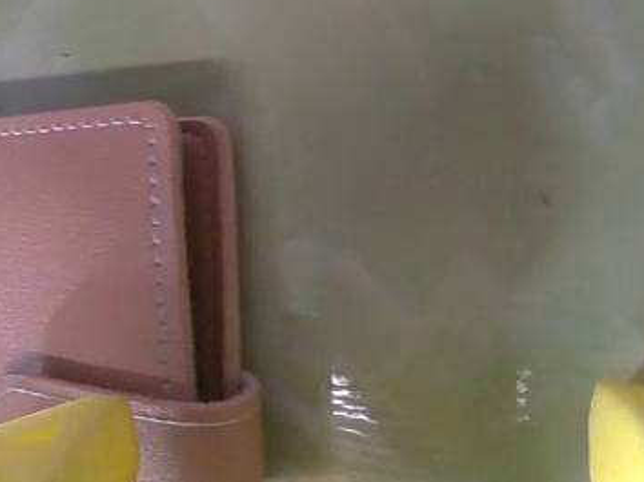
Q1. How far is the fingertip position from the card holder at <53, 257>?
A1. Distance is 0.058 meters.

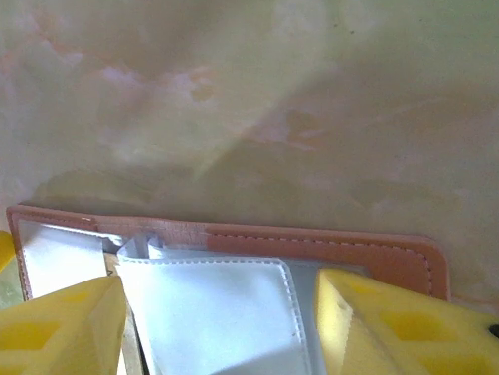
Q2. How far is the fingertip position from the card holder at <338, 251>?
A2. Distance is 0.031 meters.

